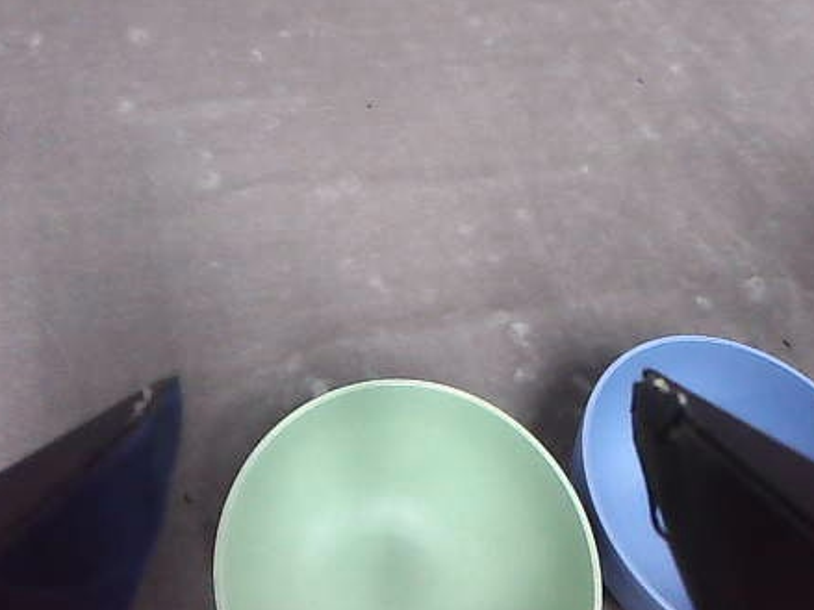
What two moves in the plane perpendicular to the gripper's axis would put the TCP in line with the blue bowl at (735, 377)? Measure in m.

The alignment correction needed for the blue bowl at (735, 377) in gripper coordinates is 0.164 m right and 0.147 m down.

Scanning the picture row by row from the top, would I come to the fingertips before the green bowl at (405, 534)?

Yes.

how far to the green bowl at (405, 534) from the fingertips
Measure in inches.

11.1 in away.

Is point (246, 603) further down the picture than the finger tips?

Yes.

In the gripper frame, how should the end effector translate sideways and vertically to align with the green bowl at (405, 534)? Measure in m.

It's 0.002 m left and 0.197 m down in the gripper's frame.

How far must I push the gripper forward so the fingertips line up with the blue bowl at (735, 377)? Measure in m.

Roughly 0.259 m.

